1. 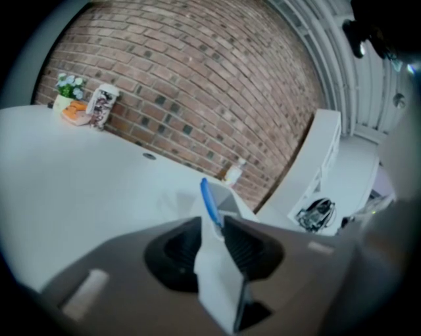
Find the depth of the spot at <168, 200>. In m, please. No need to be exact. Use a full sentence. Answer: Measured from the camera, the spot at <168, 200> is 0.22 meters away.
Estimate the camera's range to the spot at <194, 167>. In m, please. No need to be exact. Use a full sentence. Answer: From where the picture was taken, the spot at <194, 167> is about 0.55 meters away.
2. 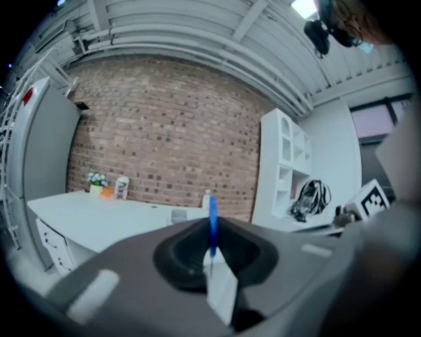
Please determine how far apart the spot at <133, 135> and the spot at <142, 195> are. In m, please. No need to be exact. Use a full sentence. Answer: The distance separating the spot at <133, 135> and the spot at <142, 195> is roughly 0.53 meters.
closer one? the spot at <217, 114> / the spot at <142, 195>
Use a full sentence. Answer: Looking at the spot at <217, 114> and the spot at <142, 195>, what sits nearer the lens is the spot at <142, 195>.
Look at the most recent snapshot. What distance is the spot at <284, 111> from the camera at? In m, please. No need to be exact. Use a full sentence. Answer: The z-distance from the camera to the spot at <284, 111> is 1.48 meters.
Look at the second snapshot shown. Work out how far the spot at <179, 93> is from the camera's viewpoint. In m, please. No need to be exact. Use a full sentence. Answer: The spot at <179, 93> has a depth from the camera of 0.87 meters.
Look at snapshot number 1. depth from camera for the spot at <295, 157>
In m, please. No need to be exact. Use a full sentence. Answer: Measured from the camera, the spot at <295, 157> is 0.87 meters away.
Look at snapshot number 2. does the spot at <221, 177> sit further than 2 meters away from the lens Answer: No
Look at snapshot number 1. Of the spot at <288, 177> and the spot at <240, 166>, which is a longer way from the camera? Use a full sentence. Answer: Depth comparison of the spot at <288, 177> and the spot at <240, 166>: the farther is the spot at <288, 177>.
